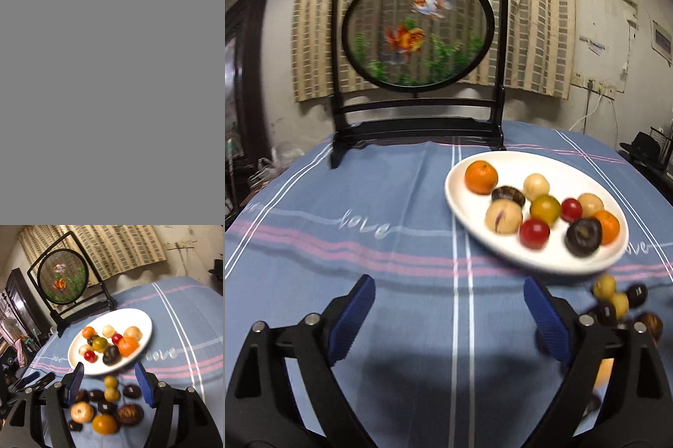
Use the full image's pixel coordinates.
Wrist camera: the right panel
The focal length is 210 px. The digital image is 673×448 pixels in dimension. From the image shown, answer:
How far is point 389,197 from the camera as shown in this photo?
0.933 feet

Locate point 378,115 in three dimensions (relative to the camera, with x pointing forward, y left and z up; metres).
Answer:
(0.981, 0.379, 0.579)

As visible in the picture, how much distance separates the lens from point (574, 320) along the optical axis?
0.232 ft

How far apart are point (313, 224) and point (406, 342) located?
0.19 meters

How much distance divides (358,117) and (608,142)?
1.51 m

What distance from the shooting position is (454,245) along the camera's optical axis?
0.23 meters

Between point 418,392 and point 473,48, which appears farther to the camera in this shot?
point 473,48

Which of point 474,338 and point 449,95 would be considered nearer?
point 474,338

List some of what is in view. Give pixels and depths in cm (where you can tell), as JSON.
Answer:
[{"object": "white oval plate", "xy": [538, 255]}, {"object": "blue striped tablecloth", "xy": [380, 193], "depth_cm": 29.2}]

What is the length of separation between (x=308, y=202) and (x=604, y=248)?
41.2cm

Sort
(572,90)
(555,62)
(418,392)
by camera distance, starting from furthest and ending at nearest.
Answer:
(572,90) → (555,62) → (418,392)

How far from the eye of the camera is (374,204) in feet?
0.89

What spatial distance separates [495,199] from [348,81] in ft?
3.52

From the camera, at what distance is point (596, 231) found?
0.640ft

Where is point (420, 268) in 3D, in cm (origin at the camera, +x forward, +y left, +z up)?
(20.1, 2.8, -4.3)

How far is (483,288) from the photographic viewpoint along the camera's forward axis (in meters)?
0.19

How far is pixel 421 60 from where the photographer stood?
32.1cm

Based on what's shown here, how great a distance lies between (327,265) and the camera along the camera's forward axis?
19.1 cm
